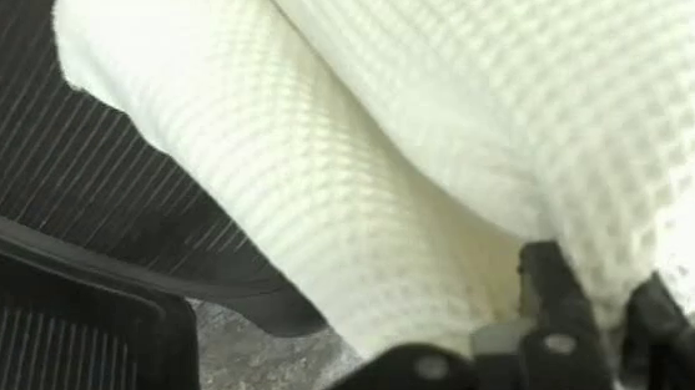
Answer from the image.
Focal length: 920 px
Pixel (604, 21) lies at roughly 161 mm from the camera.
The depth of pixel (49, 340) is 821 mm.
Pixel (156, 251) lies at roughly 868 mm from the camera.
Going straight from pixel (604, 21) to pixel (156, 251) covers 746 mm.
